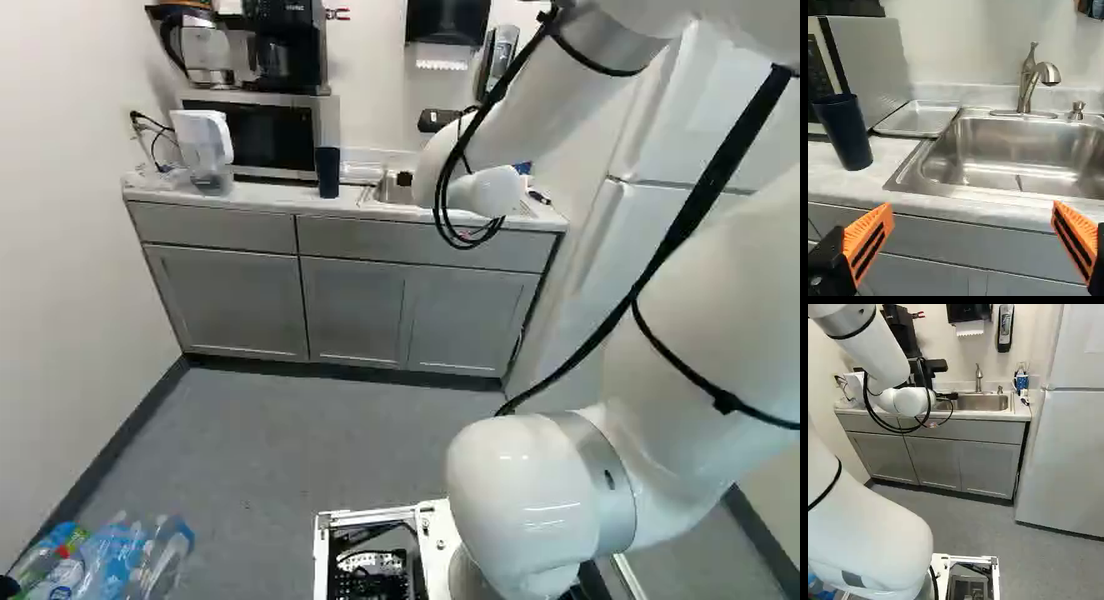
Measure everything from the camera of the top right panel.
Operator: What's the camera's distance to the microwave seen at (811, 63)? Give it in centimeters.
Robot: Roughly 47.7 centimeters.
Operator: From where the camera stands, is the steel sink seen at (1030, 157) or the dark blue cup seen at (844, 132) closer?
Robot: The dark blue cup.
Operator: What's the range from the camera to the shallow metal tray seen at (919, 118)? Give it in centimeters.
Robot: Roughly 77.3 centimeters.
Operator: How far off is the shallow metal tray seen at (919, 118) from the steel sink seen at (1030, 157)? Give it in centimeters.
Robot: Roughly 46.5 centimeters.
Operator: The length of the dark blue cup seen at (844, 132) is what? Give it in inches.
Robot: Roughly 7.1 inches.
